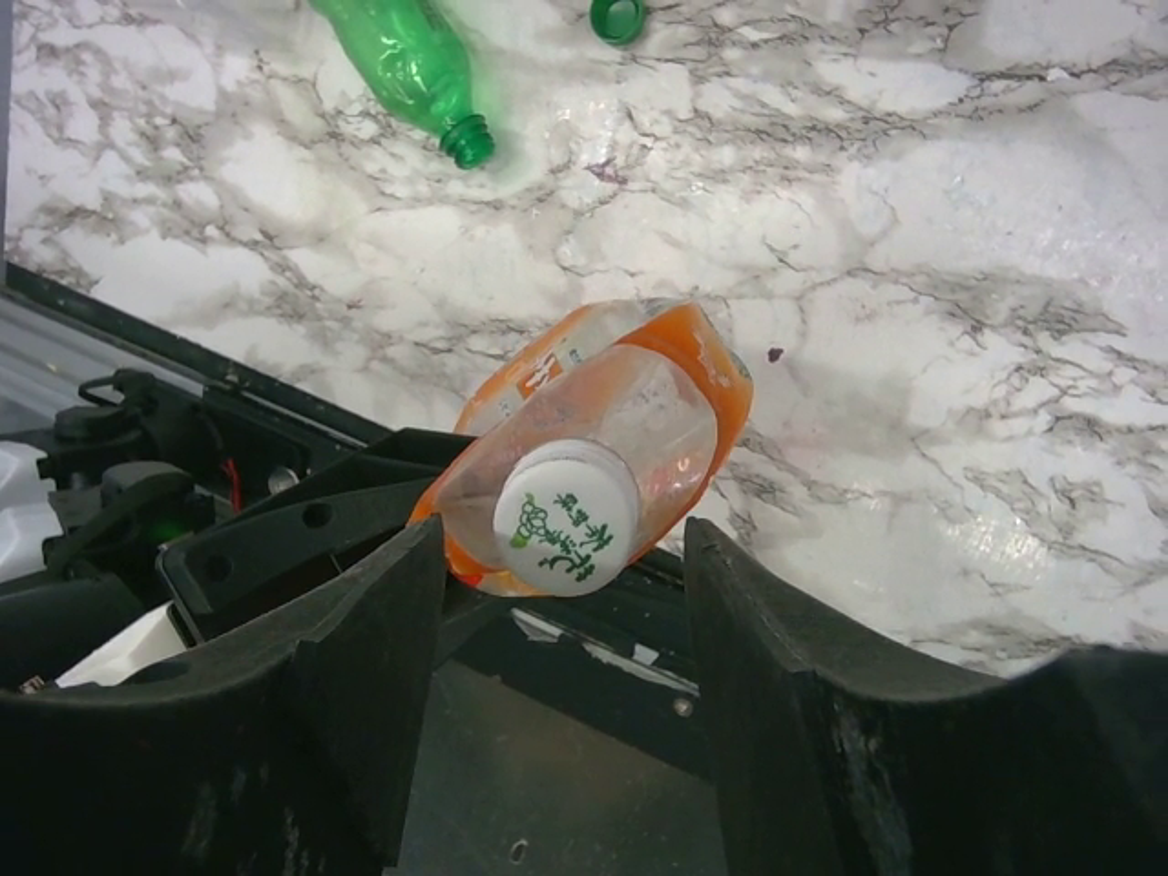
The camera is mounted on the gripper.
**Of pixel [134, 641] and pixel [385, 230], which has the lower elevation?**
Pixel [385, 230]

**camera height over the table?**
About 427 mm

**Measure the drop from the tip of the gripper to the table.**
About 295 mm

